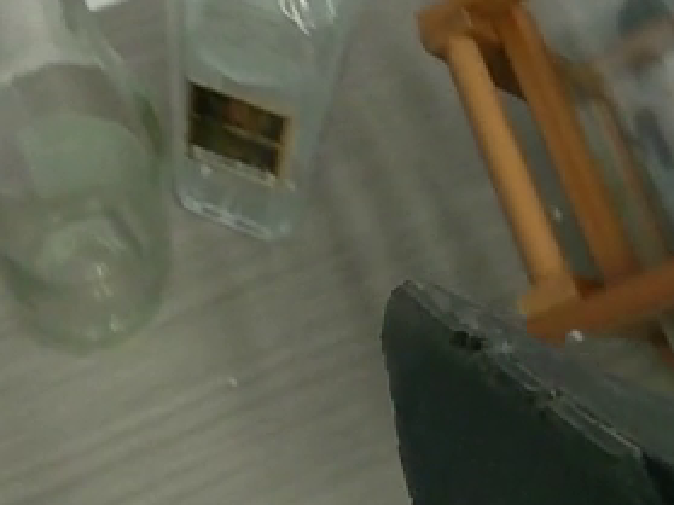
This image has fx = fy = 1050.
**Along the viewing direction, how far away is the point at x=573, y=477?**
It's roughly 9.9cm from the lens.

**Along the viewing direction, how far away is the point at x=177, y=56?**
It's roughly 40.5cm from the lens.

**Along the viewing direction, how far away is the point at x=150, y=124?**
It's roughly 39.1cm from the lens.

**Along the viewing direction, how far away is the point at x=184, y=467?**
It's roughly 49.1cm from the lens.

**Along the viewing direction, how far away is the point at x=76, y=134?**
It's roughly 35.2cm from the lens.

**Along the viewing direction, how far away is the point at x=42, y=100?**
It's roughly 33.2cm from the lens.

